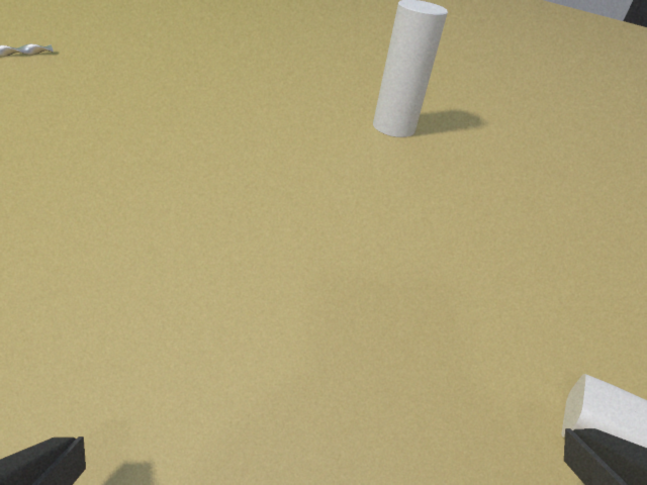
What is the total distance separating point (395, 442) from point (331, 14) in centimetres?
38.8

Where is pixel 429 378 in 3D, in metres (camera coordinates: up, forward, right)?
(-0.037, 0.131, 0.028)

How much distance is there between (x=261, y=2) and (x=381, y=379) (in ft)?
1.26

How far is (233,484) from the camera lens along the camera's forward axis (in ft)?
0.34

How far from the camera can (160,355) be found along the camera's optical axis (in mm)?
125

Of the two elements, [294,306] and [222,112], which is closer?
[294,306]

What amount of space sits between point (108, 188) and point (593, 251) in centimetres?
18.6

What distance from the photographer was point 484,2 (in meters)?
0.55

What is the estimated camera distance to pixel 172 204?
0.578 feet

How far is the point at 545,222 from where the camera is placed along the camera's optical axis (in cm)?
20.0

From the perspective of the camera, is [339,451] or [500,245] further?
[500,245]

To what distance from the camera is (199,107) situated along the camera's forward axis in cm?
24.1

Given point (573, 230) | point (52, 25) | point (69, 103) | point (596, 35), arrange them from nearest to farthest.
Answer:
point (573, 230)
point (69, 103)
point (52, 25)
point (596, 35)

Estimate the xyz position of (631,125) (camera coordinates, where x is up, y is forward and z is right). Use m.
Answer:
(0.073, 0.303, 0.192)

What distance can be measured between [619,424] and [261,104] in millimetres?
208

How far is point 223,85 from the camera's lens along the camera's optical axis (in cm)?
26.7

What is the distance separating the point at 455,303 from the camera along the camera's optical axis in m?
0.15

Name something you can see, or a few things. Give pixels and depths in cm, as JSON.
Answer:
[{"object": "cylinder", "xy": [408, 67], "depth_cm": 22.3}]
